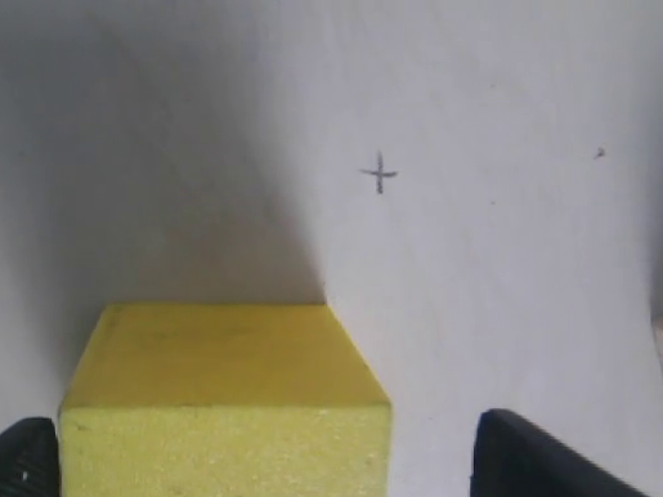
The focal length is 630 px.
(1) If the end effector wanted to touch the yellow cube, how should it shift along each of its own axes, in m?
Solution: Left 0.008 meters; down 0.004 meters; back 0.005 meters.
